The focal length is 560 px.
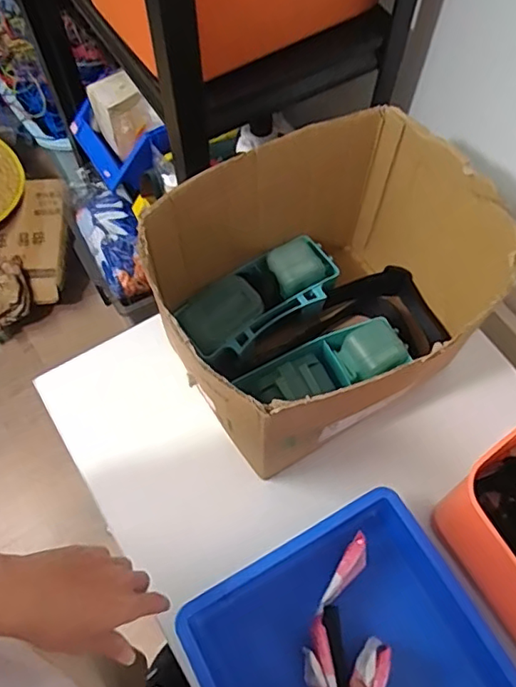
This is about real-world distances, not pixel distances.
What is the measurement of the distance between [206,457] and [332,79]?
53.2 centimetres

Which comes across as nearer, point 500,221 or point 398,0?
point 500,221

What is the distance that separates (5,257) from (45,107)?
0.415 metres

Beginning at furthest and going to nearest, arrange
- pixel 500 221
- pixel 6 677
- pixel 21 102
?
pixel 21 102
pixel 500 221
pixel 6 677

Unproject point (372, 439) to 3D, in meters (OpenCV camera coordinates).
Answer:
(0.159, 0.133, 0.773)

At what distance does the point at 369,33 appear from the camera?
28.69 inches

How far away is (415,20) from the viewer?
788 millimetres

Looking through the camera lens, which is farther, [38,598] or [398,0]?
[398,0]

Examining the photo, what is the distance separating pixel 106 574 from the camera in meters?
0.444

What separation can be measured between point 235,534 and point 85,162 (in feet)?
3.295

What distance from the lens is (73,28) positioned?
1338 millimetres

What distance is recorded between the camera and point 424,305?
0.818 metres

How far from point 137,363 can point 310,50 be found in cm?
47.7

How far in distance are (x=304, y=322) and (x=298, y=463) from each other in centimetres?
20.4

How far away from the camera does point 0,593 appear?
15.25 inches

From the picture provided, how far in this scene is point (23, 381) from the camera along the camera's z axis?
1.589m

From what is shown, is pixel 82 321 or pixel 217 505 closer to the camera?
pixel 217 505

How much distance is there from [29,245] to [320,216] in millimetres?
1068

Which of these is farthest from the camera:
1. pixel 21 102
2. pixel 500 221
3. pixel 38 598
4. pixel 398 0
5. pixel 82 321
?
pixel 82 321

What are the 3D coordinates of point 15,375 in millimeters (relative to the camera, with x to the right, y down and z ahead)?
(-679, 92, 1597)

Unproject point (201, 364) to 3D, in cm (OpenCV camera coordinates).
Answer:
(-5.1, 1.9, 51.0)

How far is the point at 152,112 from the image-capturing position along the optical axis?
111.1 cm

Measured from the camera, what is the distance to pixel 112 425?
0.793 meters
